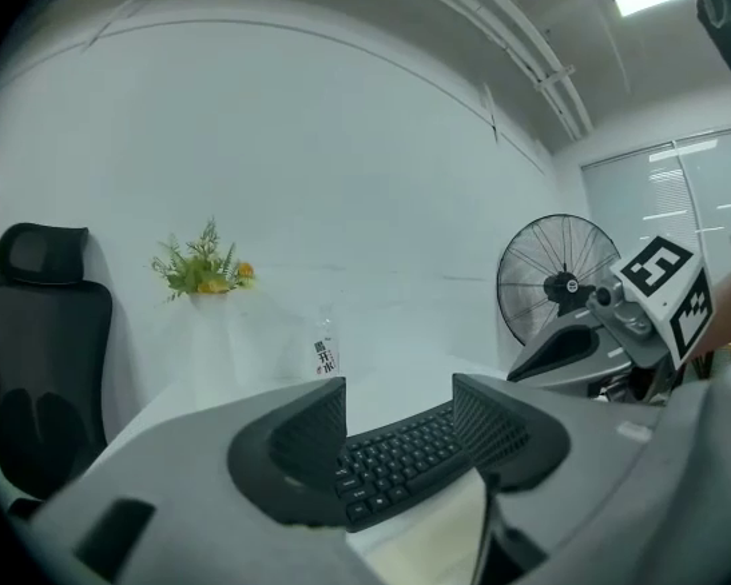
farther from camera: the keyboard at (389,457) or the surface at (316,111)? That's the surface at (316,111).
What's the camera depth reading for the surface at (397,329)? Depth: 67.0 centimeters.
Which one is closer to the lens, the surface at (555,199) or the surface at (344,273), in this image? The surface at (344,273) is nearer the lens.
which one closer to camera, the surface at (408,140) or the surface at (275,294)? The surface at (275,294) sits closer.
How far back from the lens is the surface at (330,231)? 57.9 centimeters, roughly.
So how far is the surface at (275,294) from the surface at (344,273)? Approximately 20.0 centimeters.
